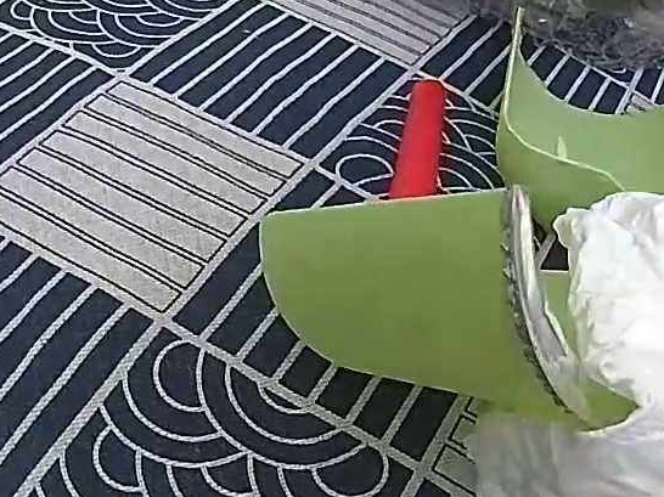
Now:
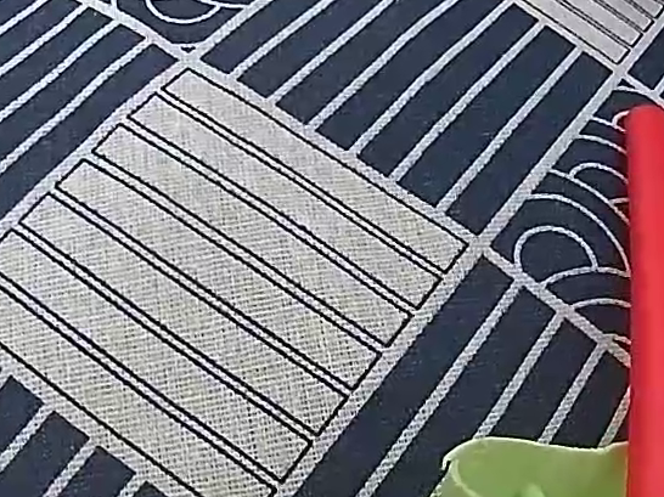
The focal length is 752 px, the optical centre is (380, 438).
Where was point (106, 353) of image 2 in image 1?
[73, 226]
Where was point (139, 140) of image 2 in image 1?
[91, 118]
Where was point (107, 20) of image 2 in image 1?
[67, 56]
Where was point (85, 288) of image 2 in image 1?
[59, 194]
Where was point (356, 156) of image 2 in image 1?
[230, 122]
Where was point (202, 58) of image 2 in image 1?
[130, 75]
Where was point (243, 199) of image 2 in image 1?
[159, 146]
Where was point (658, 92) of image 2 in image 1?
[440, 78]
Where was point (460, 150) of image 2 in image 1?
[298, 116]
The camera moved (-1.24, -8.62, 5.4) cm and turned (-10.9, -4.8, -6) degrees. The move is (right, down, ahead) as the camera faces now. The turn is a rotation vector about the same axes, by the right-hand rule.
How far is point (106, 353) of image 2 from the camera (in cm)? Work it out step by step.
Same point in image 1: (73, 226)
Lens distortion: too large to triangulate
Depth ≈ 12.6 cm
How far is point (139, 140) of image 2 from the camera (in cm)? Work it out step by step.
Same point in image 1: (91, 118)
Lens distortion: too large to triangulate
Depth ≈ 13.6 cm
